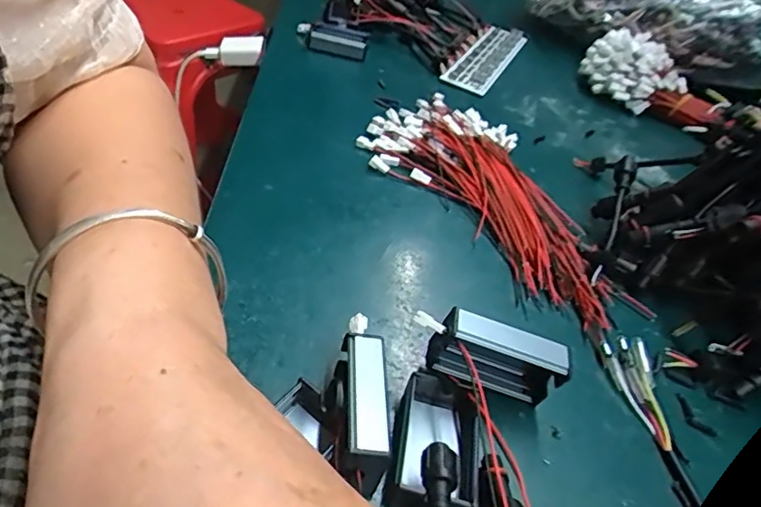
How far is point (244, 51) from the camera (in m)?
0.622
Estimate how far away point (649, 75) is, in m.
0.460
